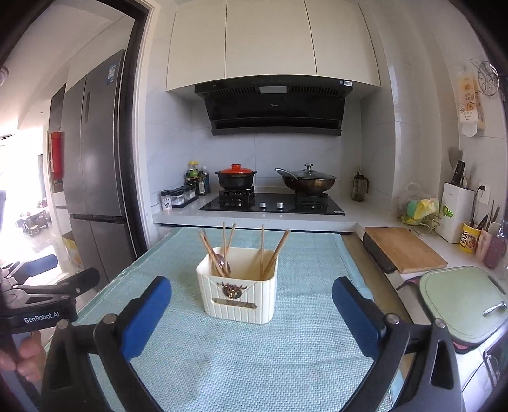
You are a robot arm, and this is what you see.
> Which has more distance from the camera: the wooden cutting board located at (411,255) or the wok located at (309,182)?
A. the wok B. the wooden cutting board
A
> what is distance of the teal cloth to the camera
A. 160 mm B. 286 mm
B
> At what distance from the camera does the red-lidded pot appear?
A. 270 mm B. 539 mm C. 1074 mm
C
> At what distance from the camera does the grey refrigerator appear?
A. 923 mm B. 1500 mm
A
> Hey, how wide's the red-lidded pot?
A. 21 mm B. 202 mm C. 95 mm D. 45 mm
B
> Kindly provide the distance between the grey refrigerator located at (92,181) and the teal cloth located at (300,361).
A. 1373 mm B. 2484 mm
A
> How far apart are the red-lidded pot located at (237,177) and the wooden cutting board located at (411,255) in real space, point to point?
A. 284 mm B. 511 mm C. 919 mm D. 1654 mm
C
